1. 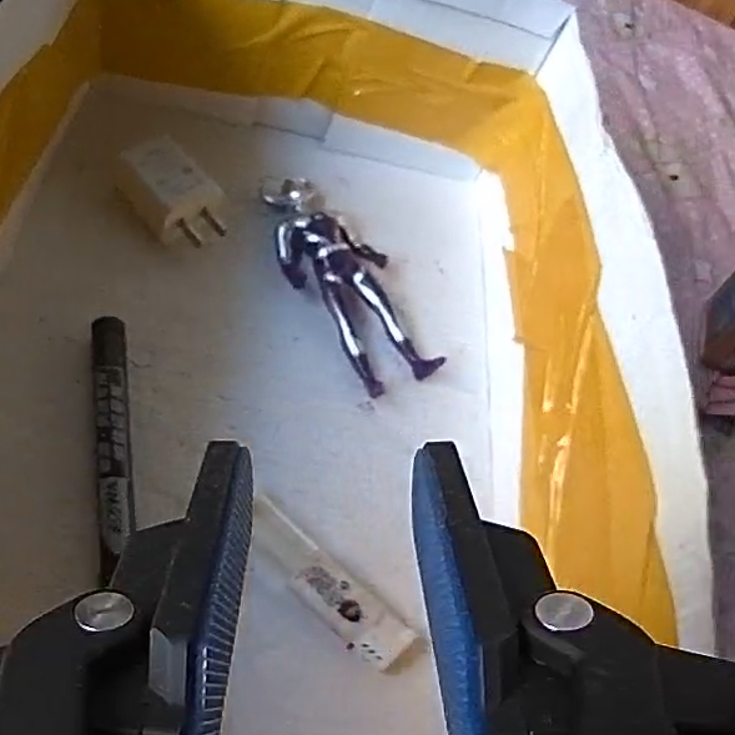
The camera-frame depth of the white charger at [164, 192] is 33 cm.
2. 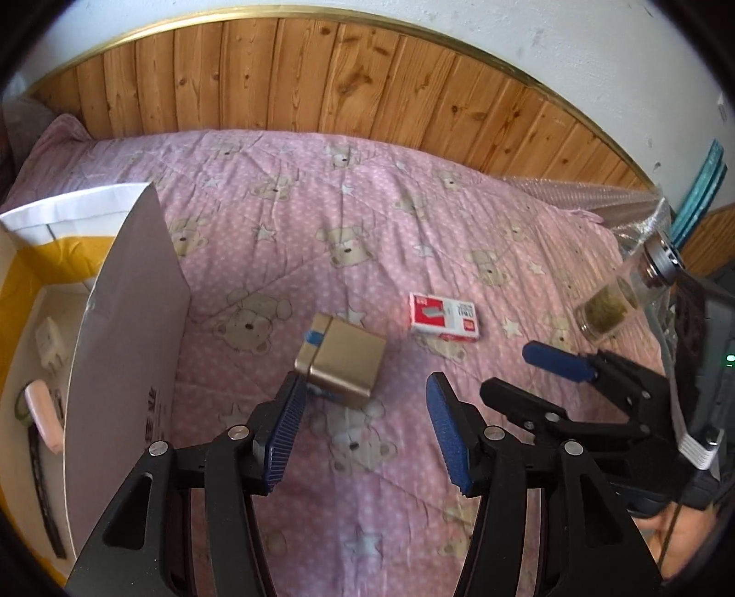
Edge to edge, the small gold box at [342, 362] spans 5 cm.
